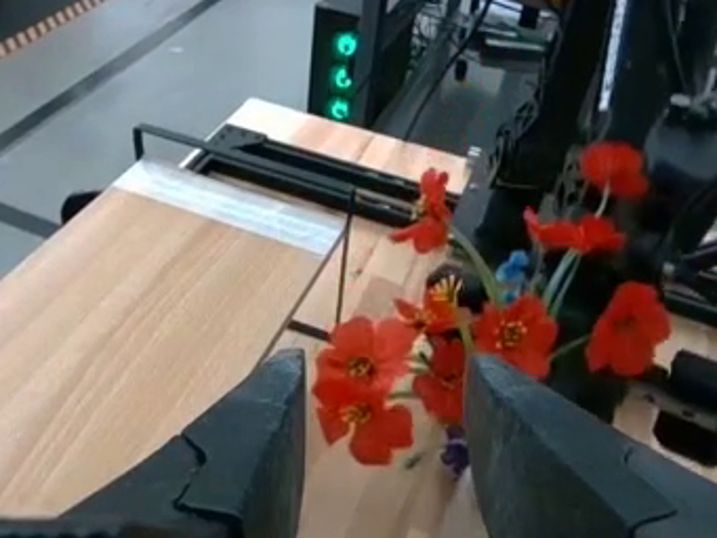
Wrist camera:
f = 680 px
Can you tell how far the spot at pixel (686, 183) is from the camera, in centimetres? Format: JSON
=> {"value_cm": 37.2}
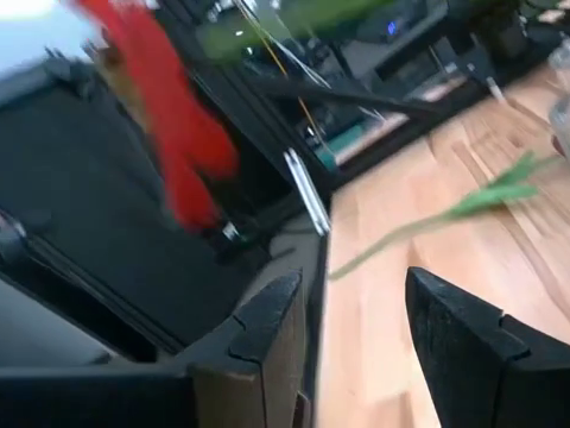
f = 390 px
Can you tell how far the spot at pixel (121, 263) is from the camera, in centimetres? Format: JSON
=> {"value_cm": 221.1}
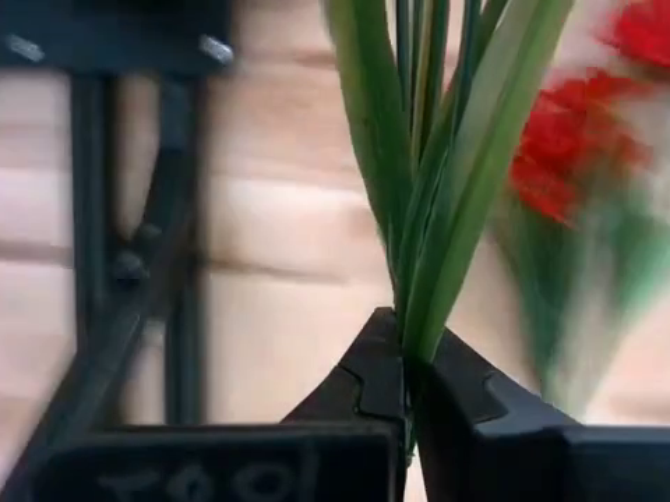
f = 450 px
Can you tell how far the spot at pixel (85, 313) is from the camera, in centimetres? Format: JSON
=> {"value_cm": 26.6}
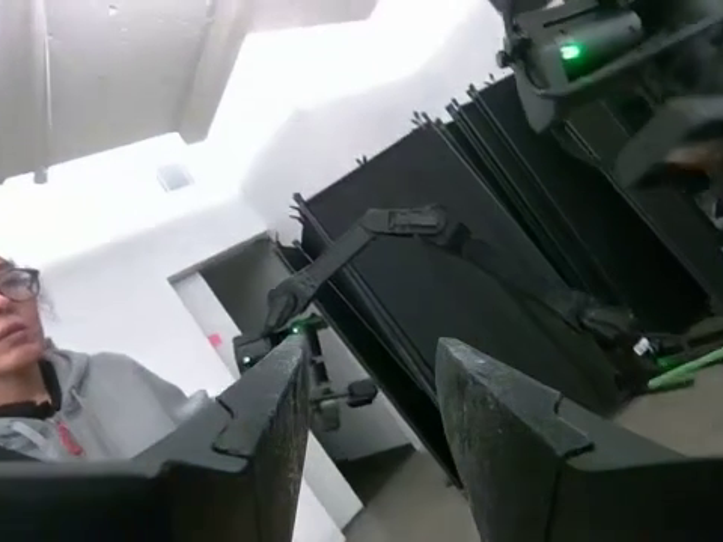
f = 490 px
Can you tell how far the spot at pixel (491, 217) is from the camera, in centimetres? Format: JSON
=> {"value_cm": 250.6}
